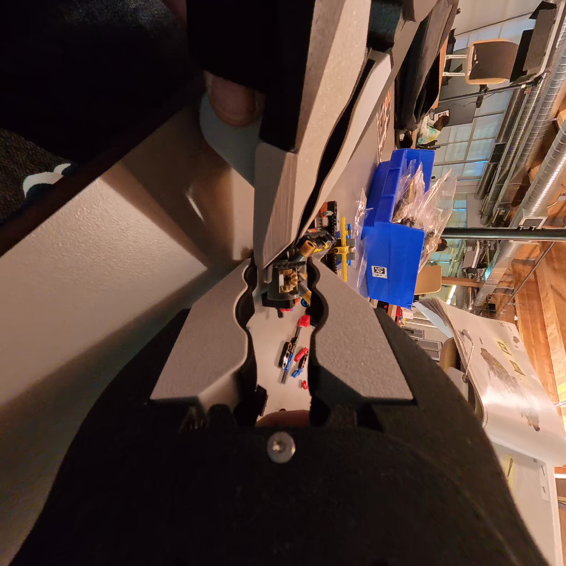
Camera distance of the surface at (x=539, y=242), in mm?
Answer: 4970 mm.
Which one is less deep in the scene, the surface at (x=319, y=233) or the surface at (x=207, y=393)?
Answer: The surface at (x=207, y=393).
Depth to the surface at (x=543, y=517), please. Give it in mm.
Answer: 336 mm.
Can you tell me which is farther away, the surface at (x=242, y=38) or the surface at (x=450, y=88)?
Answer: The surface at (x=450, y=88).
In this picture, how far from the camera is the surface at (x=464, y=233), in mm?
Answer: 1014 mm.
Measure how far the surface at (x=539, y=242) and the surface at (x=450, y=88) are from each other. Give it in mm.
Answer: 3710 mm.
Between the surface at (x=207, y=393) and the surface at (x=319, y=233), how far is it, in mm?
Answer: 150 mm.
